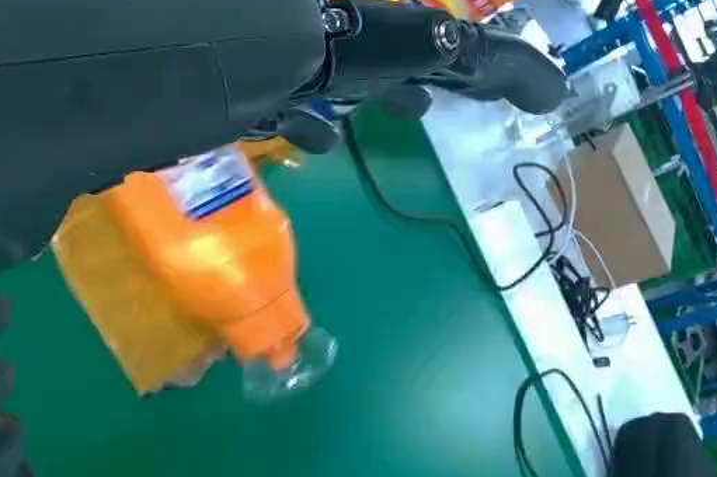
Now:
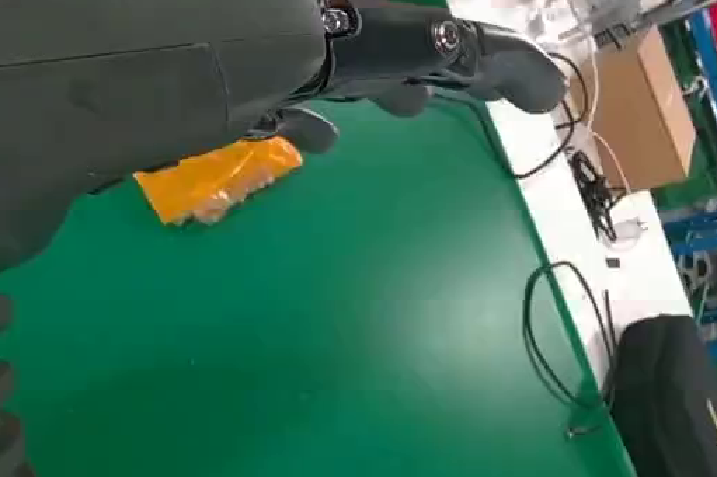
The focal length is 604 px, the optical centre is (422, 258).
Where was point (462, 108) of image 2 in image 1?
[442, 227]
